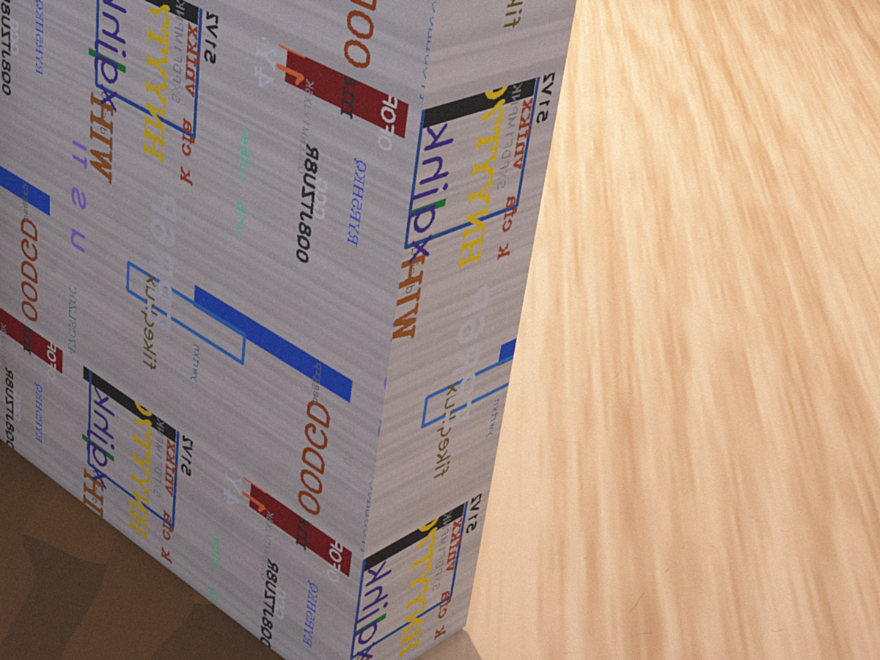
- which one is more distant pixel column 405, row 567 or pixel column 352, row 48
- Pixel column 405, row 567.
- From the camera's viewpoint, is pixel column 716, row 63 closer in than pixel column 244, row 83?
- No.
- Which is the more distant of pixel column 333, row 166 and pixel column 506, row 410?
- Pixel column 506, row 410.
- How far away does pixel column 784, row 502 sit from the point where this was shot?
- Roughly 0.587 m.
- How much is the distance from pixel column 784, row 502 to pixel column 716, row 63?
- Roughly 0.515 m.
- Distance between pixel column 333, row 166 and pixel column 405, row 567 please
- Roughly 0.128 m.
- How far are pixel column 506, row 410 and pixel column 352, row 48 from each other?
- Roughly 0.267 m.
